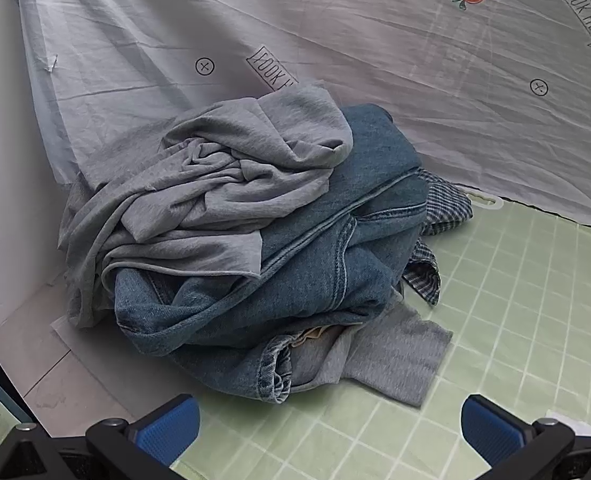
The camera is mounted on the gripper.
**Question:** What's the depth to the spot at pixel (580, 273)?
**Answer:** 16.9 in

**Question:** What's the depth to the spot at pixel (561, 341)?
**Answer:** 13.7 in

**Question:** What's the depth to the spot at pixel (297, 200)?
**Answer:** 11.6 in

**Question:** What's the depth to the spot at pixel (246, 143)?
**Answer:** 13.2 in

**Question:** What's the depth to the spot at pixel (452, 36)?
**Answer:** 20.6 in

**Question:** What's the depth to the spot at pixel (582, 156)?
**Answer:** 19.9 in

